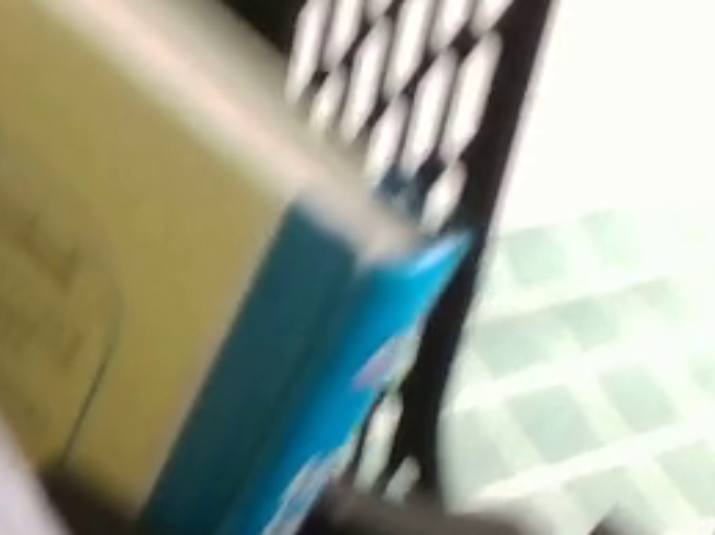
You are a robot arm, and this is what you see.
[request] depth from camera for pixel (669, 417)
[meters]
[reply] 0.721 m.
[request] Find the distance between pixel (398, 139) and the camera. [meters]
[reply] 0.453 m.
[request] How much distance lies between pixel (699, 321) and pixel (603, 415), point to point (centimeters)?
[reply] 9.5 cm.
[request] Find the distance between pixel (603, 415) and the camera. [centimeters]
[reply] 70.6 cm.
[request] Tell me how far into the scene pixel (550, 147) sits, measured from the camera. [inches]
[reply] 28.7 in.
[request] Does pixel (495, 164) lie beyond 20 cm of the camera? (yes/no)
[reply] Yes.
